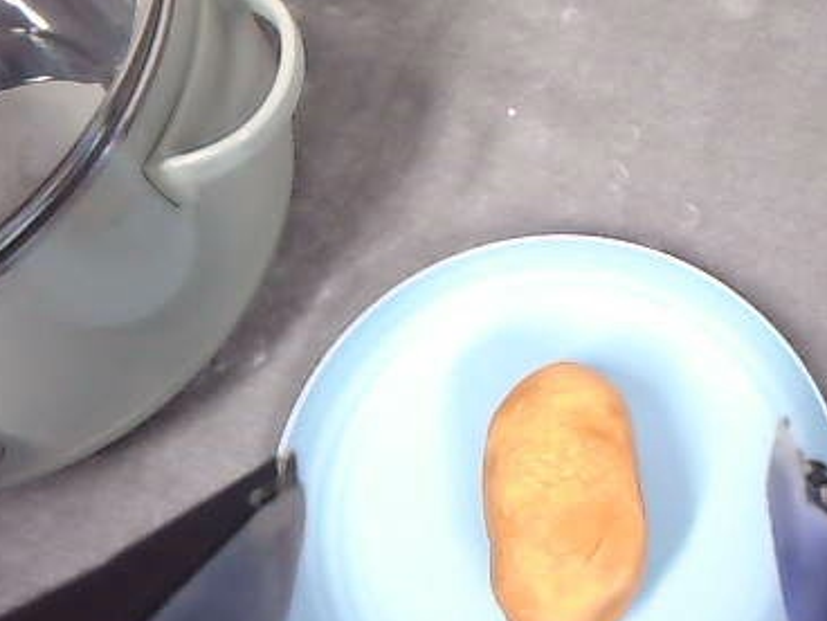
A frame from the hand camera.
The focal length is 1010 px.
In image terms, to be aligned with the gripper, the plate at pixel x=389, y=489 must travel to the right.
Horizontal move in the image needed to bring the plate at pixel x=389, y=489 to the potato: right.
